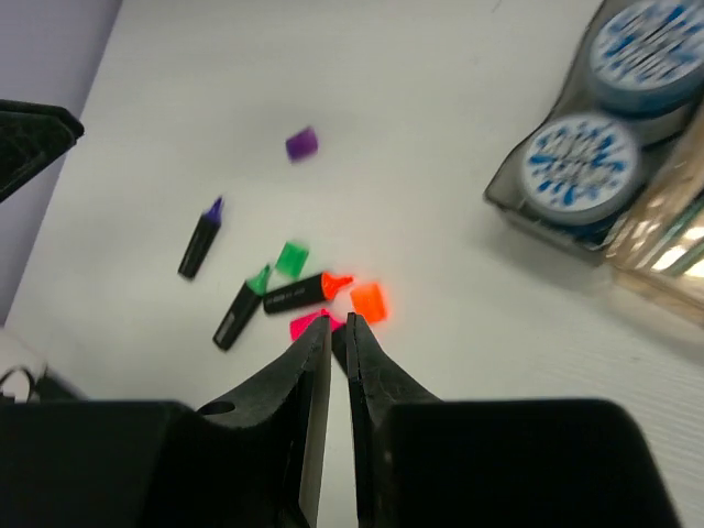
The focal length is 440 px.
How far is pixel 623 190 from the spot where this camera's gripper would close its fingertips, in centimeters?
18.7

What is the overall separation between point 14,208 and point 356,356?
796 mm

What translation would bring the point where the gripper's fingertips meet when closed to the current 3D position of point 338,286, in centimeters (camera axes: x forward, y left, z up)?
(23.8, 0.9, 0.2)

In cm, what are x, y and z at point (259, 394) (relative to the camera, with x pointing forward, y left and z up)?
(8.0, 1.8, -2.3)

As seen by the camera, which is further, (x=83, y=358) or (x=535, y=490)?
(x=83, y=358)

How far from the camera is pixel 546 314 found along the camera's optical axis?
12.15 inches

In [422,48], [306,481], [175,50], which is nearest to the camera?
[306,481]

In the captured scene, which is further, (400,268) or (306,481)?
(400,268)

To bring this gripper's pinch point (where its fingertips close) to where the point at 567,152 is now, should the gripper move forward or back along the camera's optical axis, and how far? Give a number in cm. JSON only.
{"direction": "forward", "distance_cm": 10.6}

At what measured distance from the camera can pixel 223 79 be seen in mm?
541

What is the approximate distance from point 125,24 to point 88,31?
0.216 ft

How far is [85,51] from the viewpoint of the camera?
70.5 centimetres

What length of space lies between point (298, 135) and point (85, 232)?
15.12 inches

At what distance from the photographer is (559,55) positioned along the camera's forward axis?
0.343 meters

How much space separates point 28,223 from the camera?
0.697 m

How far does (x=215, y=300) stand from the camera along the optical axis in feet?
1.531

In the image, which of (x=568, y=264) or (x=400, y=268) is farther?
(x=400, y=268)

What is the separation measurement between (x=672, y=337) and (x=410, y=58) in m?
0.316

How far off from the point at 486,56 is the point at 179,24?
469mm

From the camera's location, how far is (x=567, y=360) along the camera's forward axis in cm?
29.6

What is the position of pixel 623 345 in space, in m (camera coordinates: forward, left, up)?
(0.282, -0.176, -0.052)

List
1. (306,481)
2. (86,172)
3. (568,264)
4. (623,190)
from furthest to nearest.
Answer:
1. (86,172)
2. (568,264)
3. (623,190)
4. (306,481)

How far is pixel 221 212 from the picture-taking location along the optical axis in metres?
0.490

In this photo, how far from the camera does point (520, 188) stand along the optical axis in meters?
0.269

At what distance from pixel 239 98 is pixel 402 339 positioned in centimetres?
35.5

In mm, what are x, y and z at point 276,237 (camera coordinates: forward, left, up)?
(444, 79, 31)

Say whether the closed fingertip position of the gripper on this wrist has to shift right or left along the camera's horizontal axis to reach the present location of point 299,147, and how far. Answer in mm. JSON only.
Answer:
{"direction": "left", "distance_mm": 50}
